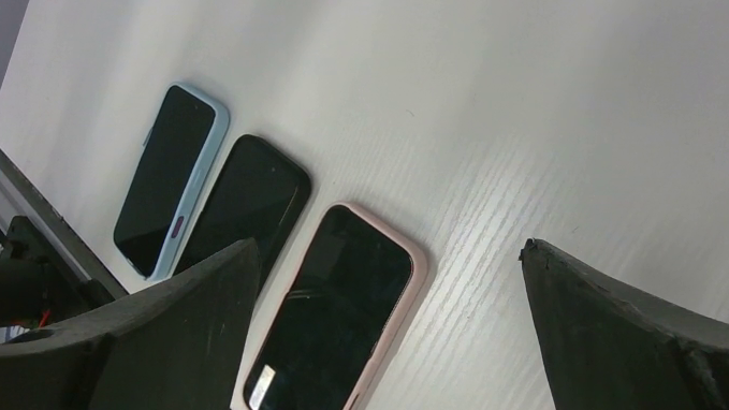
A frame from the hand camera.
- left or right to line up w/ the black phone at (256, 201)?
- Left for the black phone at (256, 201).
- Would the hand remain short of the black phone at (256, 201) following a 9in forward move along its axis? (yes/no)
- no
